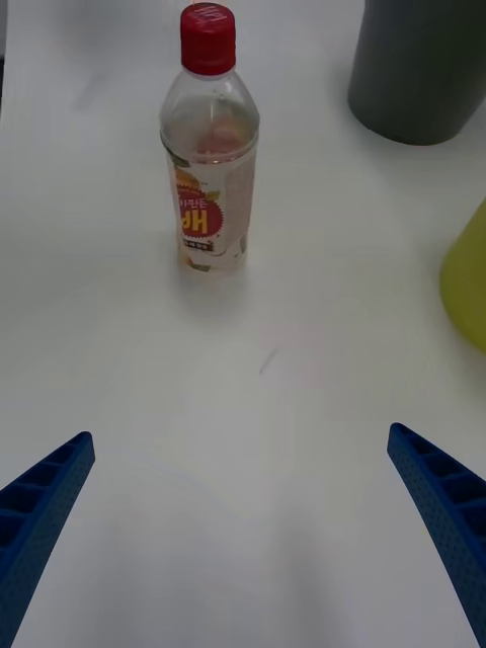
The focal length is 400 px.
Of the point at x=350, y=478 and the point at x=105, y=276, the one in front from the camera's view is the point at x=350, y=478.
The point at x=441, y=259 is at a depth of 40.5 centimetres.
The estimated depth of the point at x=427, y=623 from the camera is 26.6 centimetres.
